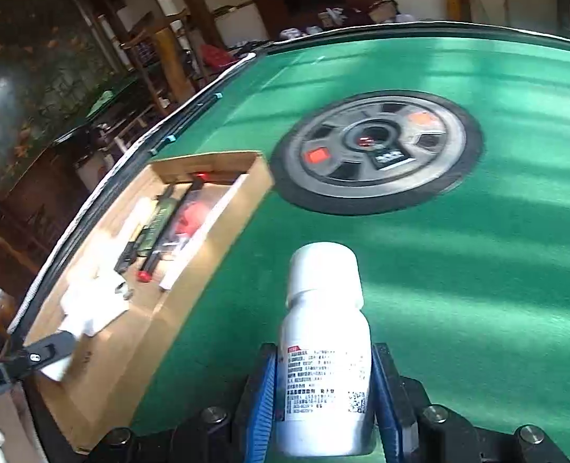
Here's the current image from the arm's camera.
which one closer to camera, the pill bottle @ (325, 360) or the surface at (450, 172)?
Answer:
the pill bottle @ (325, 360)
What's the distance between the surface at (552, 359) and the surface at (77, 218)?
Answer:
24.9 inches
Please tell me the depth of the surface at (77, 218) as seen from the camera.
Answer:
18.9 inches
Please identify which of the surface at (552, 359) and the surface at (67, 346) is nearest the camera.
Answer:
the surface at (552, 359)
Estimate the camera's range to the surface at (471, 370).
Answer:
5.8 inches
